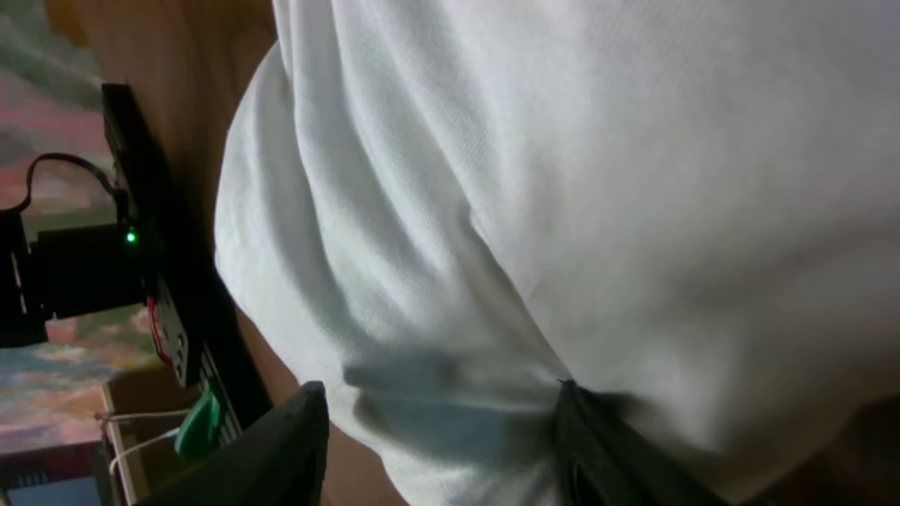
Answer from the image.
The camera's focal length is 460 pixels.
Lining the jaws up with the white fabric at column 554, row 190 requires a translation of two centimetres to the right and five centimetres up.
